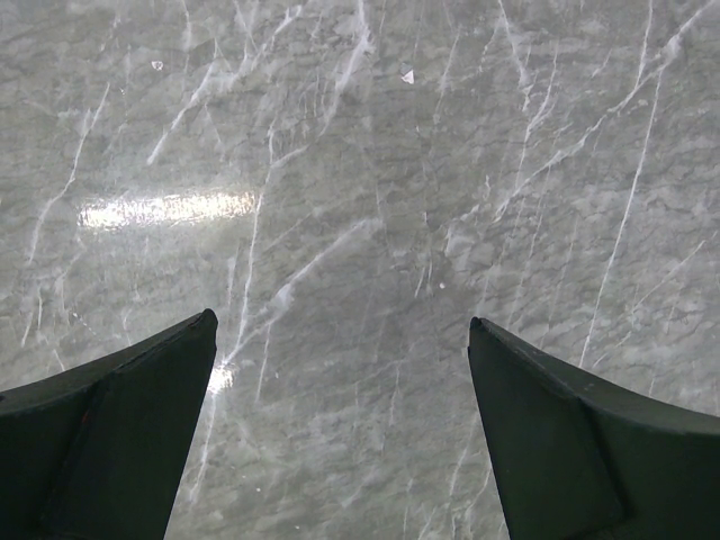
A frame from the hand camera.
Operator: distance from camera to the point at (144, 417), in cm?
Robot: 10.1 centimetres
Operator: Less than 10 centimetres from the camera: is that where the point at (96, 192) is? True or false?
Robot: False
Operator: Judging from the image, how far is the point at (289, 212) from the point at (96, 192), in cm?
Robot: 13.1 centimetres
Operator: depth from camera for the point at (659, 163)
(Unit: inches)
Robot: 14.6 inches
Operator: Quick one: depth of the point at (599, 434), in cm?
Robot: 6.9 centimetres
